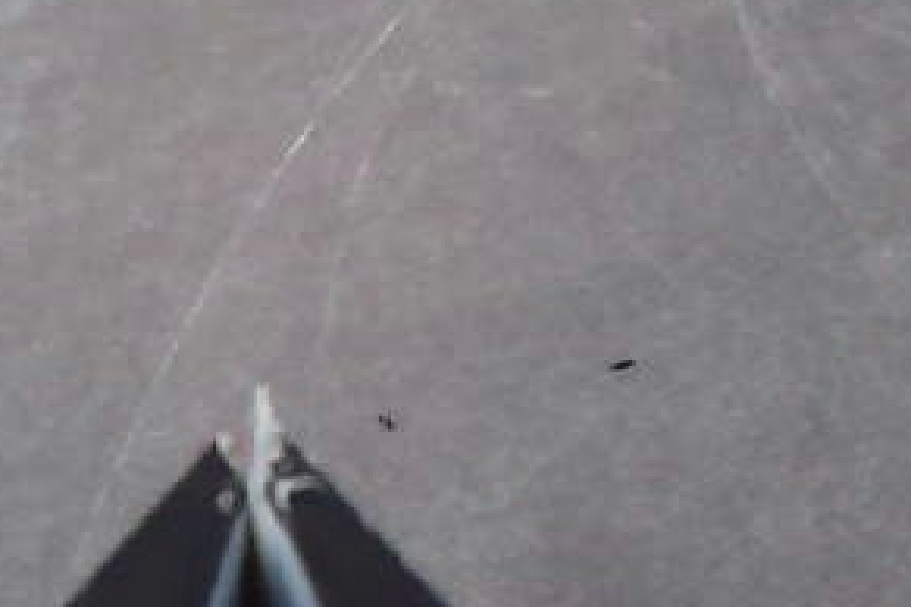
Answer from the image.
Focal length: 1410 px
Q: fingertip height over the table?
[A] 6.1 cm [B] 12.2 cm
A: B
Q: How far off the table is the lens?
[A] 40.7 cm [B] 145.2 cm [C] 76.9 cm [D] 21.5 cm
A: D
